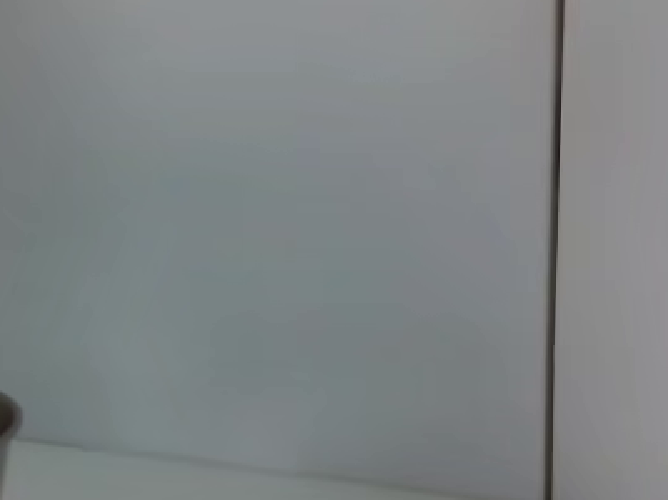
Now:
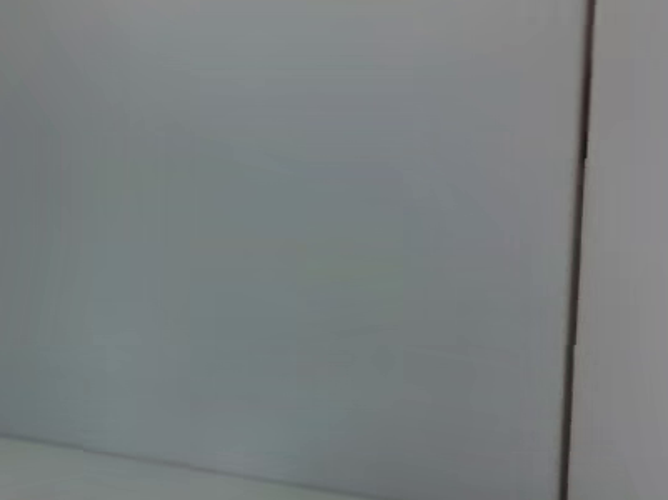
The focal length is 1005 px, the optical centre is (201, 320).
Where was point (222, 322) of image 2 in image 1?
[238, 328]
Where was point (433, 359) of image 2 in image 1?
[428, 356]
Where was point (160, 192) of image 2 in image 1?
[180, 212]
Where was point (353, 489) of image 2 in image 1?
[359, 477]
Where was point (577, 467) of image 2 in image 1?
[558, 450]
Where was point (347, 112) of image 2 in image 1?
[346, 138]
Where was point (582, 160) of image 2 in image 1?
[554, 177]
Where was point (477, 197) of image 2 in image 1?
[463, 211]
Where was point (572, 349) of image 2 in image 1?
[551, 344]
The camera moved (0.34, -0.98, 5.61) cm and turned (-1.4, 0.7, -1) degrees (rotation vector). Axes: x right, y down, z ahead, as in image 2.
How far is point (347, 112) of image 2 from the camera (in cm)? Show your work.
Same point in image 1: (346, 138)
Lens distortion: small
With the camera's turn undone = (346, 138) rotated by (1.4, -0.7, 1) degrees = (338, 115)
Disparity in x = 338 - 347 = -9 px, too small to triangulate
Depth ~ 47.5 cm
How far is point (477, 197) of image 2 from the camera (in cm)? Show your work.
Same point in image 1: (463, 211)
Lens distortion: small
With the camera's turn undone = (463, 211) rotated by (1.4, -0.7, 1) degrees = (453, 191)
Disparity in x = 453 - 477 = -24 px
Pixels from centre = 453 - 201 = 252 px
Depth = (focal length * move right - pixels from centre * move ahead) / disparity = (1005 * 0.34 - 252 * 5.61) / (-24) = (341.7 - 1413.72) / (-24) = -1072.02 / (-24) = 44.7 cm
